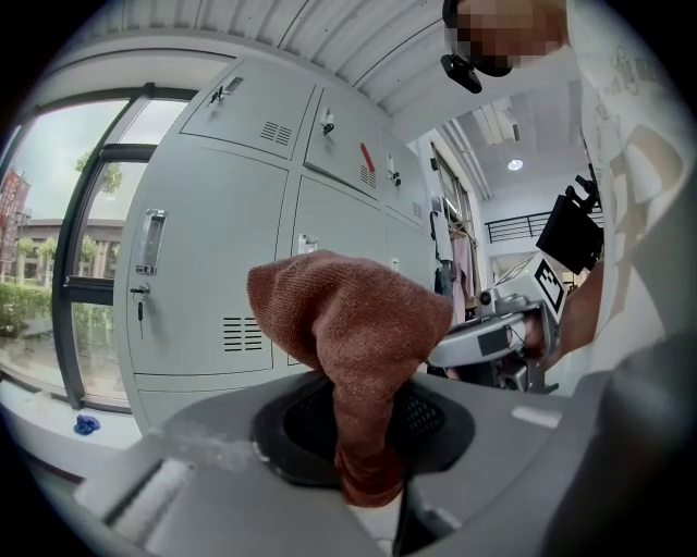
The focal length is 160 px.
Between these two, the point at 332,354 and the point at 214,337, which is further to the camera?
the point at 214,337

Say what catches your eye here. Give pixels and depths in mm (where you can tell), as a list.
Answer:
- cloth (350, 321): 70 mm
- tall window (65, 272)
- locker doors (207, 251): 222 mm

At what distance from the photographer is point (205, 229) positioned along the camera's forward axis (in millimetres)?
219

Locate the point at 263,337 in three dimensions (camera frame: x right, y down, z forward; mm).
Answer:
(-166, 104, 275)

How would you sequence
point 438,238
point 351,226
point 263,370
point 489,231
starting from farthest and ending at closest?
point 489,231 > point 438,238 > point 351,226 > point 263,370

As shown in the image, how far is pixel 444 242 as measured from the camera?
1.195 metres

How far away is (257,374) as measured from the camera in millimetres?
260

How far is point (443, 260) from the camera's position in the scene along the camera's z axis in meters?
1.176

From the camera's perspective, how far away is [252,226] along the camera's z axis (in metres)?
0.271

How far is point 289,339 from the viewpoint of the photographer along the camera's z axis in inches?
3.22

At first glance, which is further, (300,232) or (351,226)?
(351,226)

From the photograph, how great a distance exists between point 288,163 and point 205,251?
0.260m

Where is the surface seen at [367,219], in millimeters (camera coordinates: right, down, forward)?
(44, -184, 462)

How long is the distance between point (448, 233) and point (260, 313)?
4.848ft

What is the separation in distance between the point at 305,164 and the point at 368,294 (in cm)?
41.2

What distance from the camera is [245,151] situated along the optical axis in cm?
25.4

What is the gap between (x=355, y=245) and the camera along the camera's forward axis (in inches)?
16.85

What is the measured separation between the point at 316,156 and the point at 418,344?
0.465 meters
